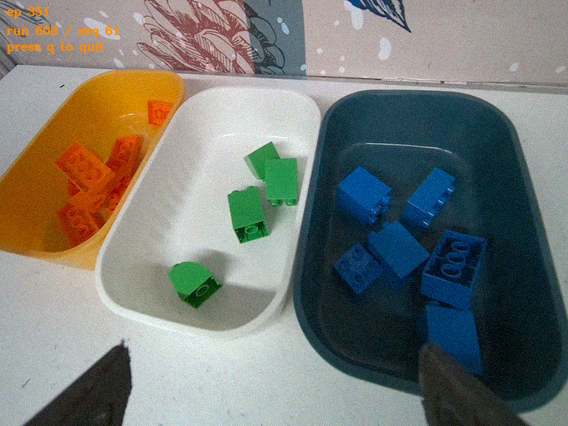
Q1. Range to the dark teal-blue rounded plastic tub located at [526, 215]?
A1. 21.6cm.

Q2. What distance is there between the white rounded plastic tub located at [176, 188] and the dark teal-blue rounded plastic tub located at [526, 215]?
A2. 31.5cm.

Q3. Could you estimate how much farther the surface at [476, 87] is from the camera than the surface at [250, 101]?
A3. 5.8cm.

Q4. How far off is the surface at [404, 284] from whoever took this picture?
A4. 25.4cm.

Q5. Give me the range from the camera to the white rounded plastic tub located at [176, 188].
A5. 32.2cm.

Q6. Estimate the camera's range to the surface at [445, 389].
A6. 8.4cm.

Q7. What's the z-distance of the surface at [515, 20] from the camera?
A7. 33.4cm.

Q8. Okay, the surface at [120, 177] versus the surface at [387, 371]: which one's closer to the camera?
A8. The surface at [387, 371].

